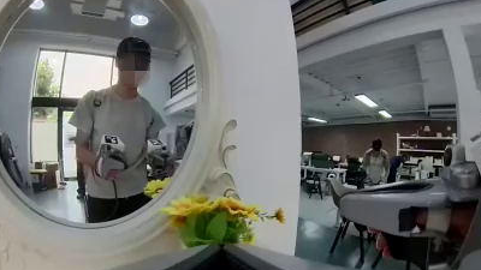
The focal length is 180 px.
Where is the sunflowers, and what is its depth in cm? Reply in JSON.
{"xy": [211, 216], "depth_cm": 29.2}
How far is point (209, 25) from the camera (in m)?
0.382
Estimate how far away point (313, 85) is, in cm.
338.3
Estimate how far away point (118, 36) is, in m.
0.318
